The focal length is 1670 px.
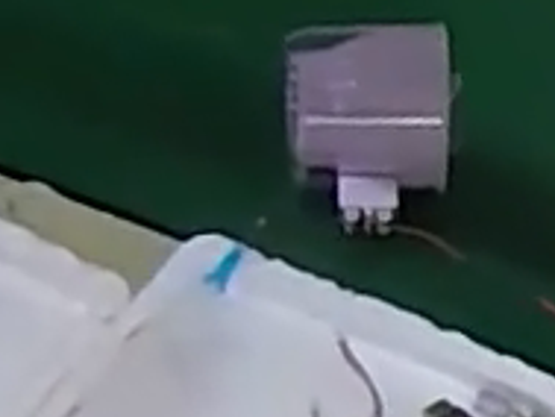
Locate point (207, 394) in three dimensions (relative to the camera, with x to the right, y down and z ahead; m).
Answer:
(-0.021, 0.055, 0.486)

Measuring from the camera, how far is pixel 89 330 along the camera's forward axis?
504 mm

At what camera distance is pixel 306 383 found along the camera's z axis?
49.1 cm

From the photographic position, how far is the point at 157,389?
485mm

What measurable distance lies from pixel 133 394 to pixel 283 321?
0.055m

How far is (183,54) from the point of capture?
0.664 m

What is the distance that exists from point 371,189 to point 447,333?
7.7 cm

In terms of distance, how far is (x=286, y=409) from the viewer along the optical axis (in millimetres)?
484

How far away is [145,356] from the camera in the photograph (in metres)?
0.490

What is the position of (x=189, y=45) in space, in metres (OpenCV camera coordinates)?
(-0.035, -0.065, 0.661)

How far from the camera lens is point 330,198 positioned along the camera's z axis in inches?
22.30

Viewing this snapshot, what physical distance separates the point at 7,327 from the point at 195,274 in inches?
2.39

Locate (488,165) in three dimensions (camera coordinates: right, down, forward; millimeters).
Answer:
(74, -15, 587)

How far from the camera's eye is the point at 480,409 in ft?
1.602

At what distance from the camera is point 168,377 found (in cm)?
48.6

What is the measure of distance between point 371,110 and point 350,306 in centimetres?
8.1

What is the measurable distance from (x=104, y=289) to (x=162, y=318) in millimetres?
26
